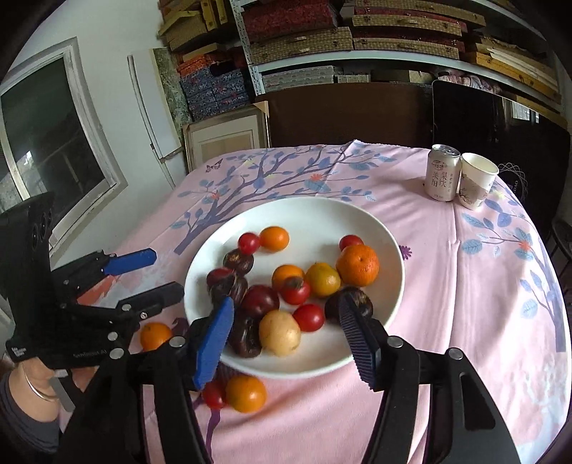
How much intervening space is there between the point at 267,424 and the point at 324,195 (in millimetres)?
360

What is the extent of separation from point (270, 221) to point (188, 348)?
0.880 ft

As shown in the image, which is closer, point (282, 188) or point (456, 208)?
point (456, 208)

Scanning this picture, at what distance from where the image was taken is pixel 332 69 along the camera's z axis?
0.848m

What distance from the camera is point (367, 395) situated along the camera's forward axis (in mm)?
154

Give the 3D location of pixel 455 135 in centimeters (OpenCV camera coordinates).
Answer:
(76.9, -49.2, 69.5)

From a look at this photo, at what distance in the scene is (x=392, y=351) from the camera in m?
0.070

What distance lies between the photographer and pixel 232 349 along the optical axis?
0.191 metres

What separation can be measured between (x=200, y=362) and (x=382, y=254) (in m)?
0.226

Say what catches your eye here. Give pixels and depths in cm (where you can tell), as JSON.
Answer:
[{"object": "white plate", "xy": [382, 230], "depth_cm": 25.5}, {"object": "drink can", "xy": [443, 173], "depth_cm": 28.3}, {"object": "paper cup", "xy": [476, 180]}, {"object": "yellow fruit", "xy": [279, 332], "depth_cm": 17.5}]

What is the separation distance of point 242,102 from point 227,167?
889 mm

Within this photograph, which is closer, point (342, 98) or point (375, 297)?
point (375, 297)

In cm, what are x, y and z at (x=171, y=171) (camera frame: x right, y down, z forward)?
(-81.9, -50.4, 133.8)

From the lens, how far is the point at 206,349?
0.078 metres

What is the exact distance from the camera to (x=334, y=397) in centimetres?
16.0

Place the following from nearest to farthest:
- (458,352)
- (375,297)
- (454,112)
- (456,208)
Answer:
(458,352) → (375,297) → (456,208) → (454,112)

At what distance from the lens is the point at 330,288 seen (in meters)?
0.213

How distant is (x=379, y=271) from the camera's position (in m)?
0.231
